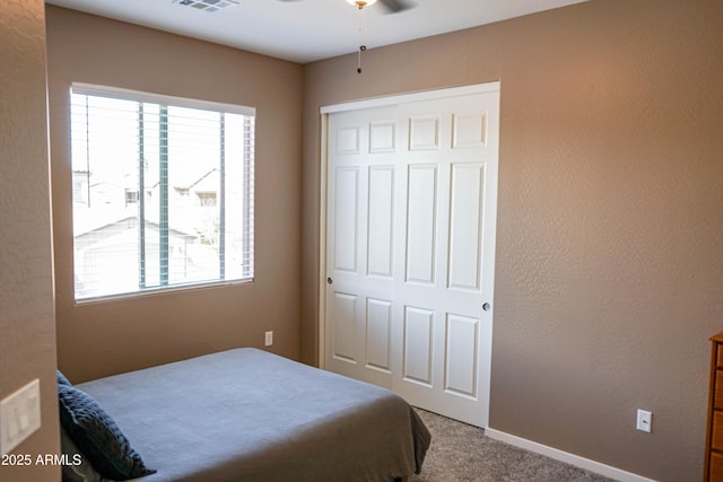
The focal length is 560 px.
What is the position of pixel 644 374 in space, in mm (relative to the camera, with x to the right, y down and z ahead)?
(1488, 701, 2928)

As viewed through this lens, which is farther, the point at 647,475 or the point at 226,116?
the point at 226,116

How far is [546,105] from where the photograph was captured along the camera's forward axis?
324 cm

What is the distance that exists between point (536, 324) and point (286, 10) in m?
2.37

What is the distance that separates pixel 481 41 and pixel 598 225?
1.36 metres

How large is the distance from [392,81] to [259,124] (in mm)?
1090

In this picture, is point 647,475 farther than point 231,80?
No

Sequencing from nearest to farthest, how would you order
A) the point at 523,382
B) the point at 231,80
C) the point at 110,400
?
the point at 110,400, the point at 523,382, the point at 231,80

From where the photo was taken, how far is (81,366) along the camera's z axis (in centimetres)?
343

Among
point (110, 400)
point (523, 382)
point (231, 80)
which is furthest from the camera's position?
point (231, 80)

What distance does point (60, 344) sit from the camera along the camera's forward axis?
3342 mm

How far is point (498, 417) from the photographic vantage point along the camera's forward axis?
3.54 meters

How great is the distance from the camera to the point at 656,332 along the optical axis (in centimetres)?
288

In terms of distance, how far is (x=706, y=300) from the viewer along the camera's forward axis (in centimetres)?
273

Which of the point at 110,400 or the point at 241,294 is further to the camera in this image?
the point at 241,294

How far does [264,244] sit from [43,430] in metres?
3.22

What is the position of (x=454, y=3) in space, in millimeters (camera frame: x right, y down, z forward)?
(518, -1319, 3096)

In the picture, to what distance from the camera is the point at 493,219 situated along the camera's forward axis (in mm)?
3543

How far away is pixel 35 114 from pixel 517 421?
312cm

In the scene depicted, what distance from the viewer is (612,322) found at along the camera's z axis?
3.03m

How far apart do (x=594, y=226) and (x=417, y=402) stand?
183 cm

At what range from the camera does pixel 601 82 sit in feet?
9.90

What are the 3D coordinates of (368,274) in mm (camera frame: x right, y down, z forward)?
(57, 263, 4316)
